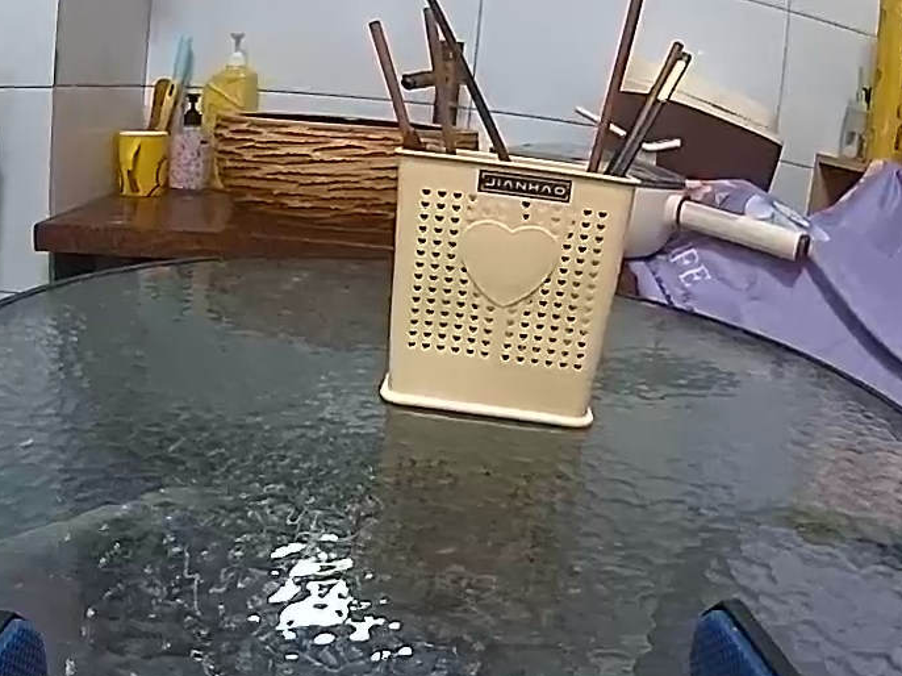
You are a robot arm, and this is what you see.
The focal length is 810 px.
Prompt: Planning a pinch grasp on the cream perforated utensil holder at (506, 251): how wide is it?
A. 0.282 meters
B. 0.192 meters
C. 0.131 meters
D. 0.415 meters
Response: C. 0.131 meters

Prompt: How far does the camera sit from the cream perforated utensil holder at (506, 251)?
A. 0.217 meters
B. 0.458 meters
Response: B. 0.458 meters

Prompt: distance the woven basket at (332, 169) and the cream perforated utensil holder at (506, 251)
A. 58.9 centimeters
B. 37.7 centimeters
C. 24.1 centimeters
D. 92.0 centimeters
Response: A. 58.9 centimeters

